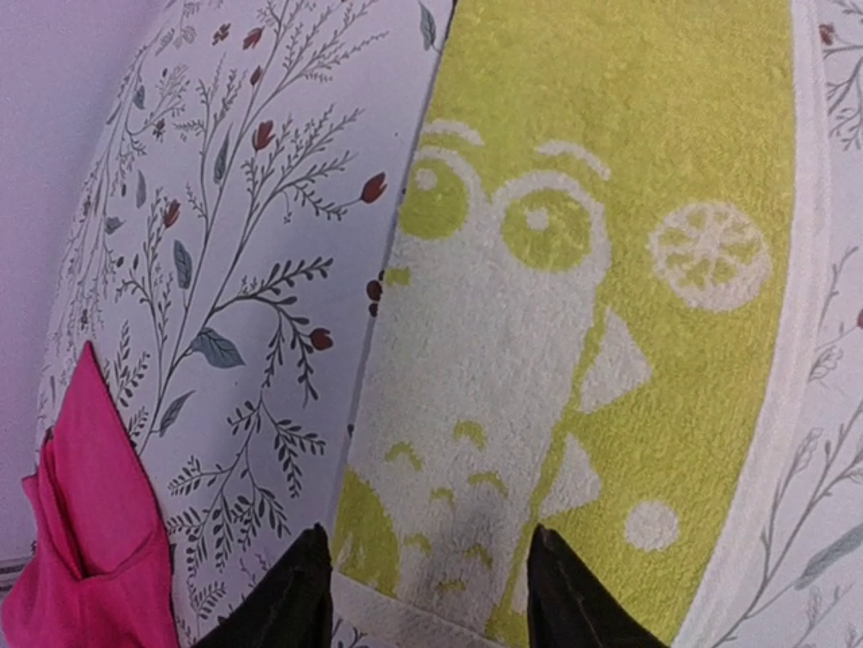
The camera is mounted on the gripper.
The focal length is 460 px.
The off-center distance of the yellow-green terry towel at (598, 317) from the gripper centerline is 5 centimeters right.
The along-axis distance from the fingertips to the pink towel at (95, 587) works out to 5 centimeters.
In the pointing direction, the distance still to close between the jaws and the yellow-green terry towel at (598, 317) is 5 centimeters.
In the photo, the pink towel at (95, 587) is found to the left of the gripper.
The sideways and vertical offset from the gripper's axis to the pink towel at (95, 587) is 23 centimeters left and 17 centimeters down.
